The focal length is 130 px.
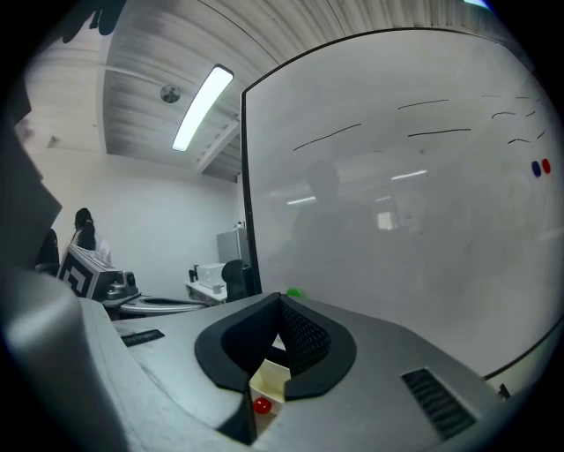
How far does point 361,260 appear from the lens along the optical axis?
17.1 cm

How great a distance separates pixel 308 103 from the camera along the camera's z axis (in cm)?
22.2

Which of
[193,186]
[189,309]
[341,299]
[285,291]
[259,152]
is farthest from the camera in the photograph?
[193,186]

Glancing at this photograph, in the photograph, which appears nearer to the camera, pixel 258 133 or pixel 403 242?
pixel 403 242

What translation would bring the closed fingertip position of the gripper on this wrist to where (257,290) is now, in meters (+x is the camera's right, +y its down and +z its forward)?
(-0.045, 0.084, 0.157)

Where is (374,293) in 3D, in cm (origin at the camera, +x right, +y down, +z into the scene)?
(13.3, 9.6, 15.6)

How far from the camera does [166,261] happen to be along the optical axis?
5.487ft

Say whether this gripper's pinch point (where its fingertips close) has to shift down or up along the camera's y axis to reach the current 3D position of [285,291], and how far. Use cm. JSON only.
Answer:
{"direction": "down", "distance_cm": 6.9}

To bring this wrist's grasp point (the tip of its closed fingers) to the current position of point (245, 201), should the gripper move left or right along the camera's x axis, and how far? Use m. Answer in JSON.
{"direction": "left", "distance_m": 0.078}

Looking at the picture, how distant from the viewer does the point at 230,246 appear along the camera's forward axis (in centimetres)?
218.5

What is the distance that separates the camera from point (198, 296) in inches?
73.31

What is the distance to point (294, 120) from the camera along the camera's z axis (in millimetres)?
239

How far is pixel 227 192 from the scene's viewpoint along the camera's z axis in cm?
282.4

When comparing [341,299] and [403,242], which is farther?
[341,299]

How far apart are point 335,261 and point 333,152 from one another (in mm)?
177

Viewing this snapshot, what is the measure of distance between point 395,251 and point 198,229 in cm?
264.9

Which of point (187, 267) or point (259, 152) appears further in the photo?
point (187, 267)

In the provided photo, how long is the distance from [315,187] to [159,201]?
8.531 feet

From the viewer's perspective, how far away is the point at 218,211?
2.588m

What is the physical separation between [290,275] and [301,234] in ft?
0.255

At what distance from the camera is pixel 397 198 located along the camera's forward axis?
0.148m

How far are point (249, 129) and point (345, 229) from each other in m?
0.349

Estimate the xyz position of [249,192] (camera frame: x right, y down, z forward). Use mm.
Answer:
(-74, -78, 292)

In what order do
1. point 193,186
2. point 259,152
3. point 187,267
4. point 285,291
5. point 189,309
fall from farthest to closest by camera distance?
point 193,186 → point 187,267 → point 259,152 → point 285,291 → point 189,309

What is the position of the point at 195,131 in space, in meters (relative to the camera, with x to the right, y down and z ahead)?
(-1.004, -1.099, 1.176)

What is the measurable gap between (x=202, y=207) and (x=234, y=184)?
1037 mm

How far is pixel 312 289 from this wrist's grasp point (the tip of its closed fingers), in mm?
126
